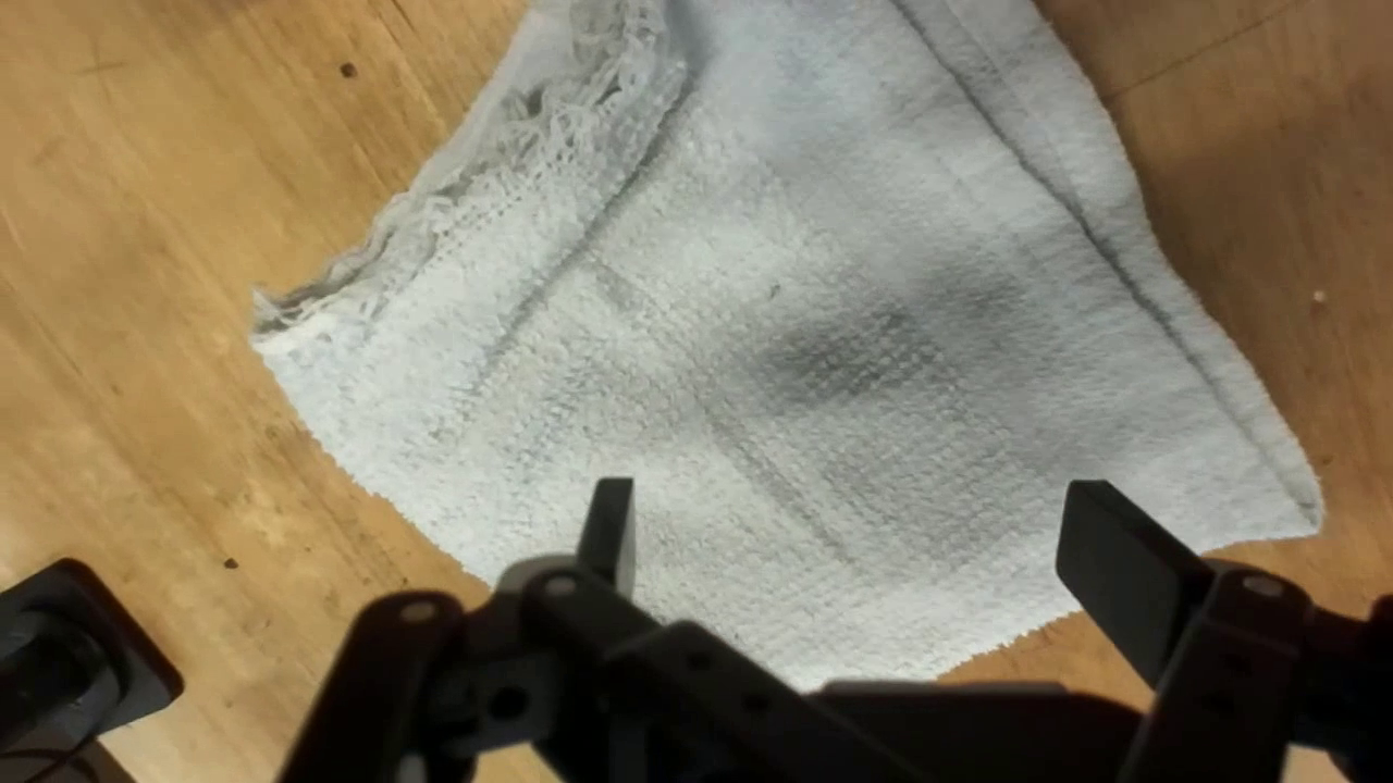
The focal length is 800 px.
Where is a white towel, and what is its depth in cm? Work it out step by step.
Location: (762, 275)
Opposite edges: (441, 547), (1123, 154)
Span in the image = √((1123 - 441)² + (547 - 154)²) = 787 px
Physical span ≈ 21.6 cm
Distance from the camera = focal length · physical span / span in the image = 800 · 21.6 / 787 = 22.0 cm
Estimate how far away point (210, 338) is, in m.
0.271
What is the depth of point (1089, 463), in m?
0.211
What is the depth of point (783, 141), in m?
0.192
